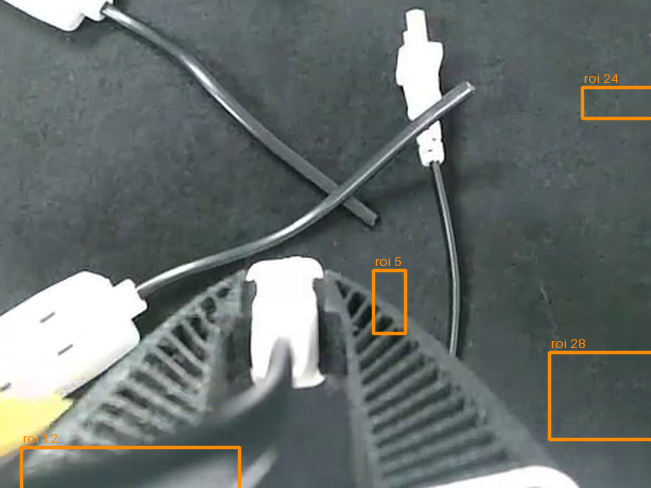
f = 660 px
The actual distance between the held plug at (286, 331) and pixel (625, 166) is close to 6 inches.
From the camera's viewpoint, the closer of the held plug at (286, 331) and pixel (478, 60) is the held plug at (286, 331).
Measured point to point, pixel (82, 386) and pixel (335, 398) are 3 inches apart.
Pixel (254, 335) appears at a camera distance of 5 inches.
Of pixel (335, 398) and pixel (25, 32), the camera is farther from pixel (25, 32).
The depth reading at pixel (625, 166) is 9 inches.
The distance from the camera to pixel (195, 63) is 9 inches.
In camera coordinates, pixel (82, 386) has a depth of 9 inches.
